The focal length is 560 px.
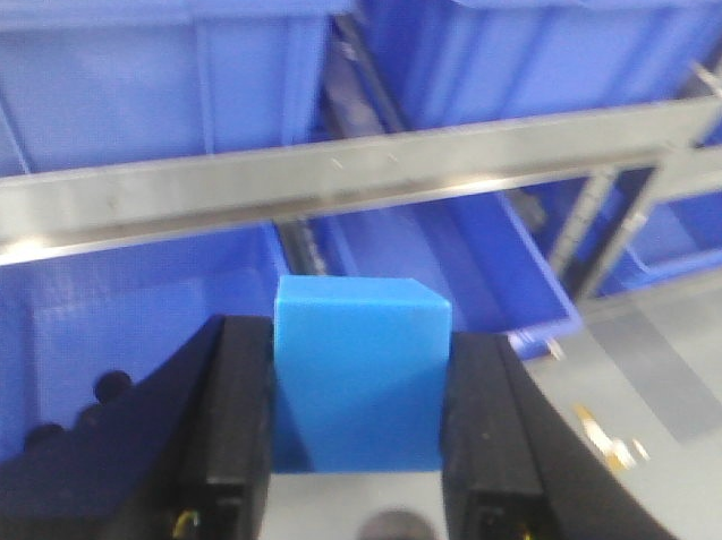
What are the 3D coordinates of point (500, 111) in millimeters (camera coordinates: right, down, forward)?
(159, -181, 641)

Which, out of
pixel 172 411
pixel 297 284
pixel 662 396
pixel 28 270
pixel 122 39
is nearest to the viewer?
pixel 172 411

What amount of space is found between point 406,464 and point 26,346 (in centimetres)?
99.9

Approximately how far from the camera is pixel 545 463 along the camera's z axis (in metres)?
0.08

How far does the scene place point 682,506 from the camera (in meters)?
1.09

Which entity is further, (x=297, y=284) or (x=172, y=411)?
(x=297, y=284)

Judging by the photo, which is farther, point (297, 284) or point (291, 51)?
point (291, 51)

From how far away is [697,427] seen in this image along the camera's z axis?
4.071 feet

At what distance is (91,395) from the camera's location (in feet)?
3.08

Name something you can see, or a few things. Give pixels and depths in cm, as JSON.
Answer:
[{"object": "blue block", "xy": [361, 390], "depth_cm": 11.9}]

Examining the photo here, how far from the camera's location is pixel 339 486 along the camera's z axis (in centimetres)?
103.5

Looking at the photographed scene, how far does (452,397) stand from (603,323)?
4.838ft

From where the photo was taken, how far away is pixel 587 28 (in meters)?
0.56

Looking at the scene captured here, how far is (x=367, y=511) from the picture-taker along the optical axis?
1017 millimetres

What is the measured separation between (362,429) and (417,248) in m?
0.92

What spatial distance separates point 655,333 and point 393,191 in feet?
3.65

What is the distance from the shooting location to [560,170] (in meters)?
0.71

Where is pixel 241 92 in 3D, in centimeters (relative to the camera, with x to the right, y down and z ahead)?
(-10.2, -15.3, 47.7)
